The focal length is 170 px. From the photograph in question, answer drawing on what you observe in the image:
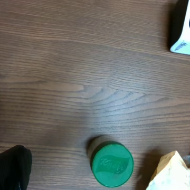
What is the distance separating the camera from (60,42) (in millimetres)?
351

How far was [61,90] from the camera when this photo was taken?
34.3 cm

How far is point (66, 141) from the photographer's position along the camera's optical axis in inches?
13.22

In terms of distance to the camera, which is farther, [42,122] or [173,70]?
[173,70]

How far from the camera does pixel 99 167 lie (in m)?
0.25

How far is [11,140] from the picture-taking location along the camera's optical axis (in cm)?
32.6

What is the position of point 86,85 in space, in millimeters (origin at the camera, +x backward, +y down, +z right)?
(-349, -19, -17)

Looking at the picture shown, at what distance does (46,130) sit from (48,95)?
0.07 metres

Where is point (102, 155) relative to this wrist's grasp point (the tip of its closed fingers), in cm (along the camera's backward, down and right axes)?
(-16.2, 5.7, 0.3)

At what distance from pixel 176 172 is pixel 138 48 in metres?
0.26

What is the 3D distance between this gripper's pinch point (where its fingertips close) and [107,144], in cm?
17.4

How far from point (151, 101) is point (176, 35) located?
0.478 feet

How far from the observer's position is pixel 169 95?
0.37m

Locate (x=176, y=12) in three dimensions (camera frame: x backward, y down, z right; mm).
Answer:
(-361, -182, 180)

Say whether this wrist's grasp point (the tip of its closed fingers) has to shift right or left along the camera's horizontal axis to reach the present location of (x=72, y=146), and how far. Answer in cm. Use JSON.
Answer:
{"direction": "left", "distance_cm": 5.0}

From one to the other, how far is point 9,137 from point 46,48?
182mm

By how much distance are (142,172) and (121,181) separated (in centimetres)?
11.0

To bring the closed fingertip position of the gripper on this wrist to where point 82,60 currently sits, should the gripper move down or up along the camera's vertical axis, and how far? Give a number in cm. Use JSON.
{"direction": "up", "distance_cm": 10.4}

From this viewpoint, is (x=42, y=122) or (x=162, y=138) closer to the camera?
(x=42, y=122)

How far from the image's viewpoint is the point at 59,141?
0.34m

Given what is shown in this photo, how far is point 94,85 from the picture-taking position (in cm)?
35.1

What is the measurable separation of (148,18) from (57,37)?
0.20m

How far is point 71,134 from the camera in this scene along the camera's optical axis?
338 millimetres

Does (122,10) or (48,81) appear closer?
(48,81)

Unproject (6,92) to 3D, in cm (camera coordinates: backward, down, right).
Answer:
(-33.2, -0.5, -16.3)
